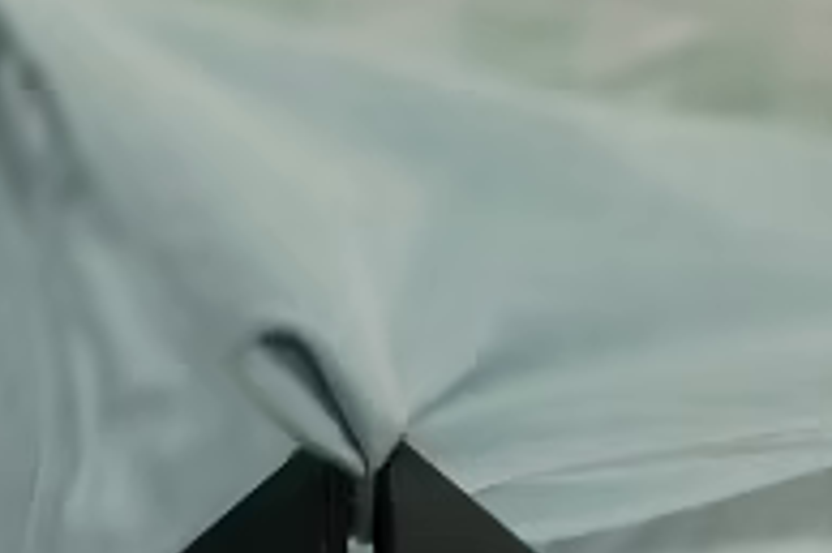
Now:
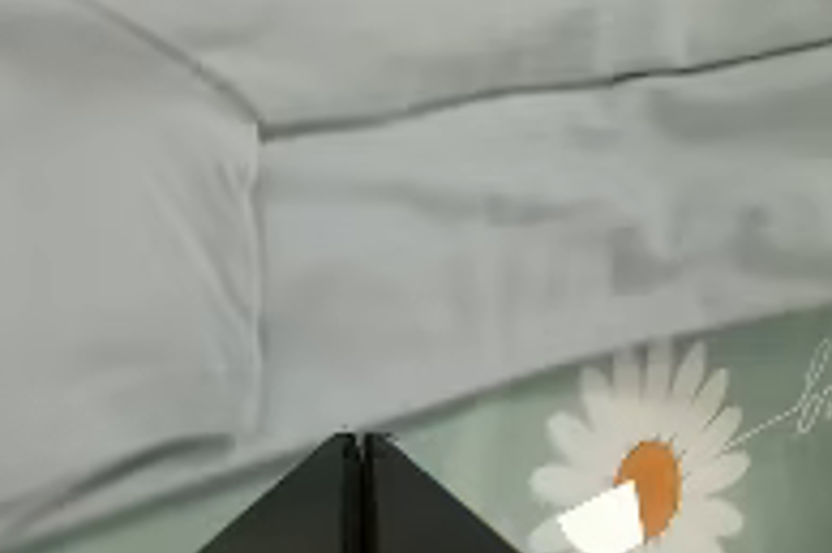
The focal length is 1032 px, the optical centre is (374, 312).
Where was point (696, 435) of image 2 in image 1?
out of view
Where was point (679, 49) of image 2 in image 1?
out of view
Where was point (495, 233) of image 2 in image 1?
out of view
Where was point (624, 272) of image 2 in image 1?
out of view
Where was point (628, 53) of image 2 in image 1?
out of view
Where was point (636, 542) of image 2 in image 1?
out of view
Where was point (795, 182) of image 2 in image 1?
out of view
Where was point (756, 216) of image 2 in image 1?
out of view
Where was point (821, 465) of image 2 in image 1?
out of view
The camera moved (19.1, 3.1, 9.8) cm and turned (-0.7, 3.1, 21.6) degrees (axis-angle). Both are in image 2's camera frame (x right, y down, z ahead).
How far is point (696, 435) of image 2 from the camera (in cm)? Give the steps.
In image 1: out of view, so can't triangulate
Depth ~ 41.2 cm
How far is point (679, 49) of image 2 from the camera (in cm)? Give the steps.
In image 1: out of view, so can't triangulate
Depth ~ 39.5 cm
